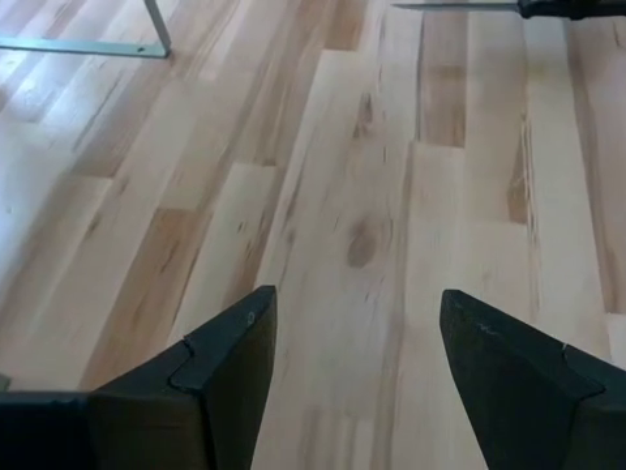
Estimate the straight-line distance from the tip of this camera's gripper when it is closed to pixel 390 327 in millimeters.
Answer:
161

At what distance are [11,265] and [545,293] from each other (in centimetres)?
36.4

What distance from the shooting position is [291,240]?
297mm

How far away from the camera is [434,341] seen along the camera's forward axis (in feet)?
0.840

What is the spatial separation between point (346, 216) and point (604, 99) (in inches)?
9.91

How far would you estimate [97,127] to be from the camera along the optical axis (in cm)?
36.1

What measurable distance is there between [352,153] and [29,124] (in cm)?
28.0

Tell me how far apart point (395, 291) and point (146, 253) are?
17.3cm

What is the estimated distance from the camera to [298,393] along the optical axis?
0.803ft

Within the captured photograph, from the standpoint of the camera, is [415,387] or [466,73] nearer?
[415,387]

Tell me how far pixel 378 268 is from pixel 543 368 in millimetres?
218

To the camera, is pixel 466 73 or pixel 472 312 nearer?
pixel 472 312

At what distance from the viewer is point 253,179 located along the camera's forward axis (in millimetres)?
325

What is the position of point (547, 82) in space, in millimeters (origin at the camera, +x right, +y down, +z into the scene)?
(206, -134, 367)

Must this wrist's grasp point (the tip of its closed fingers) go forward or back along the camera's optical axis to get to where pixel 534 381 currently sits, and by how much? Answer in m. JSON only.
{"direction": "back", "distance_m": 0.043}

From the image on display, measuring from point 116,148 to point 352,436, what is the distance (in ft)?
0.932

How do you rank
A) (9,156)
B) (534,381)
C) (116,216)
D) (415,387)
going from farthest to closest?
(9,156) > (116,216) > (415,387) > (534,381)

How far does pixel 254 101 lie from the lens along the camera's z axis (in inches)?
14.52

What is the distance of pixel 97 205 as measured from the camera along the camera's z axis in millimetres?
320

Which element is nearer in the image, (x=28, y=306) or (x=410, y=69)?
(x=28, y=306)

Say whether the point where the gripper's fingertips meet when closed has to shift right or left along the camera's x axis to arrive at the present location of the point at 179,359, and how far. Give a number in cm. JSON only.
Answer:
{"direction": "left", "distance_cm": 3.3}

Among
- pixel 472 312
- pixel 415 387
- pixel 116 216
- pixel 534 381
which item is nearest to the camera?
pixel 534 381

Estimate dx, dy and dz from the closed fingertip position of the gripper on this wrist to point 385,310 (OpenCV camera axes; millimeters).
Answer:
(34, 28, 159)

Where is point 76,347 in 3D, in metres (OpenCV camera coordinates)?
(-0.149, 0.071, 0.265)

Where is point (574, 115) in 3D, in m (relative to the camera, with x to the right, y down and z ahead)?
(0.217, -0.099, 0.345)

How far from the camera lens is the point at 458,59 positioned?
1.270 feet

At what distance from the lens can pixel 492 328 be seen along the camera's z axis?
8.0 cm
